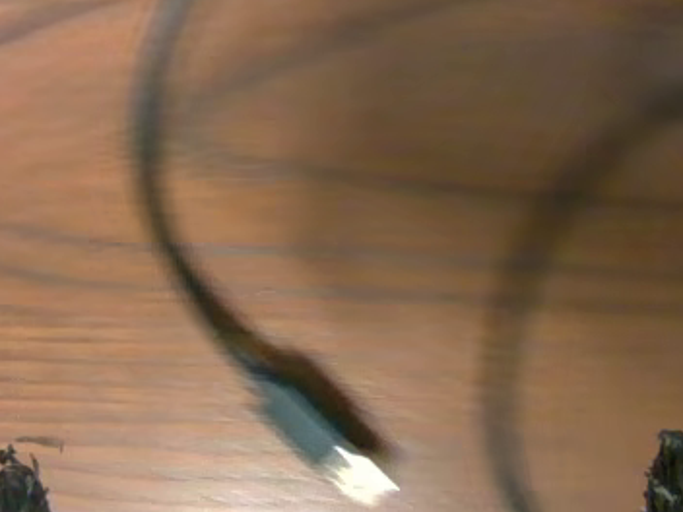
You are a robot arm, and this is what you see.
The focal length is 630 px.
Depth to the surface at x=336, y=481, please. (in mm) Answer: Roughly 180mm.
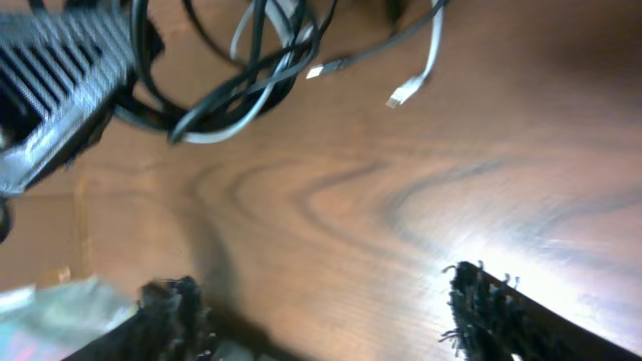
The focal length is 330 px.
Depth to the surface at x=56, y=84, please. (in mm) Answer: Roughly 113mm.
